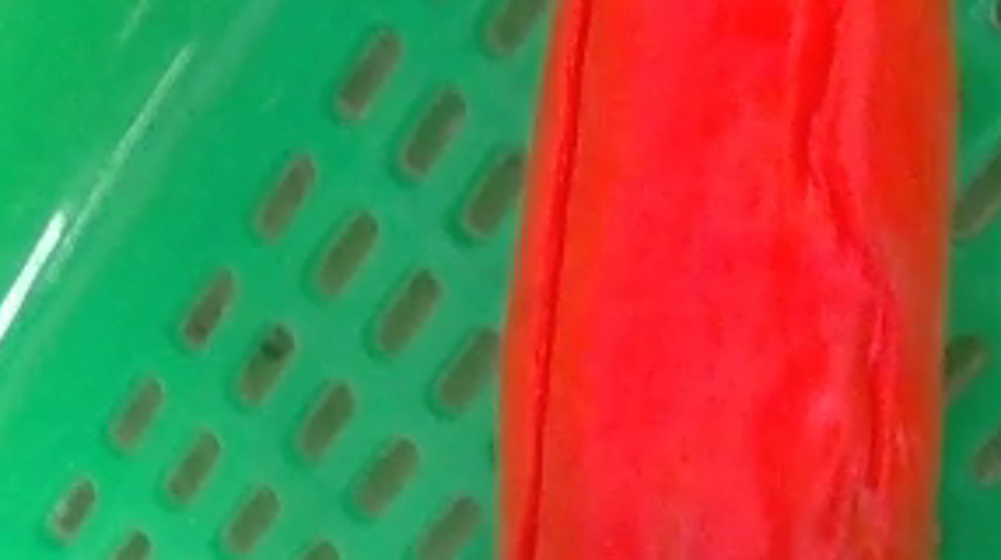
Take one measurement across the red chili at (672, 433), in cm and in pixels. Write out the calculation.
Real size ≈ 2.7 cm
Edge pixels: (504, 409), (937, 473)
Size in pixels = √((937 - 504)² + (473 - 409)²) = 438 px
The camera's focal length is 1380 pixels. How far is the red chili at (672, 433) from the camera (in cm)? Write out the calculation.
Depth = focal length · real size / size in pixels = 1380 · 2.7 / 438 = 8.5 cm
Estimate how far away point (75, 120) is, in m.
0.108
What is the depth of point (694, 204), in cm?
8.0
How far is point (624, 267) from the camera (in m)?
0.081
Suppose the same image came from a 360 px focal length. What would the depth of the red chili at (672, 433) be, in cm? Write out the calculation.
Depth = focal length · real size / size in pixels = 360 · 2.7 / 438 = 2.2 cm
